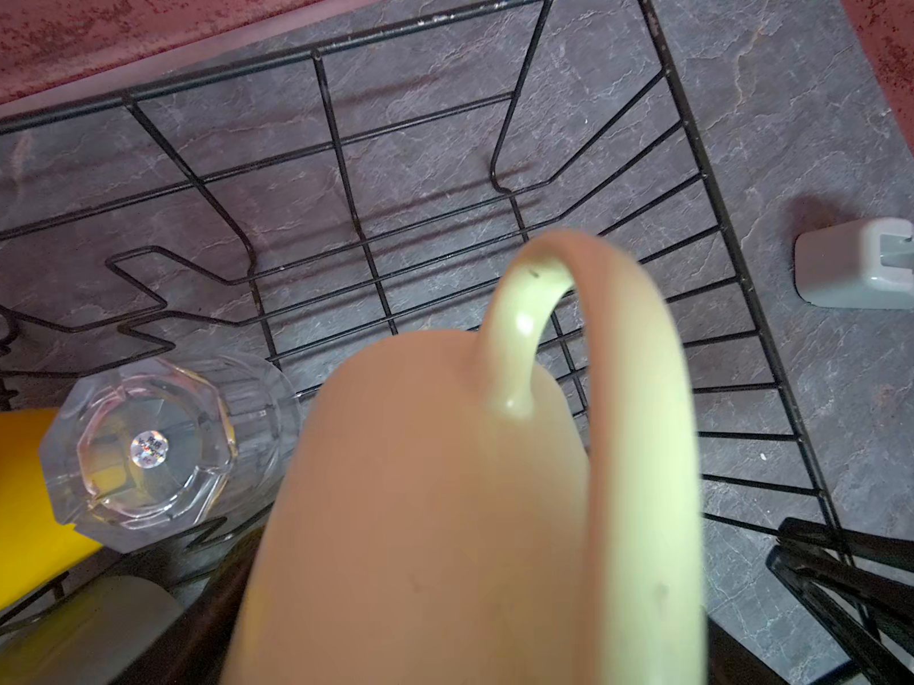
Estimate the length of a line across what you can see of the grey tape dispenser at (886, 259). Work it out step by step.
True size: about 7.2 cm
Opposite edges: (886, 217), (886, 309)
Apparent size = 309 - 217 = 92 px
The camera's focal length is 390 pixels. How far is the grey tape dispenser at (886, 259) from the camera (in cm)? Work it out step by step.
Distance from the camera = focal length * true size / apparent size = 390 * 7.2 / 92 = 30.5 cm
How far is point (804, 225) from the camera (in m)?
0.33
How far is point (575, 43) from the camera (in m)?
0.32
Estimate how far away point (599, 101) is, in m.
0.32
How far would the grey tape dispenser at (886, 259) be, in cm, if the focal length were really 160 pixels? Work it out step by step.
Distance from the camera = focal length * true size / apparent size = 160 * 7.2 / 92 = 12.5 cm
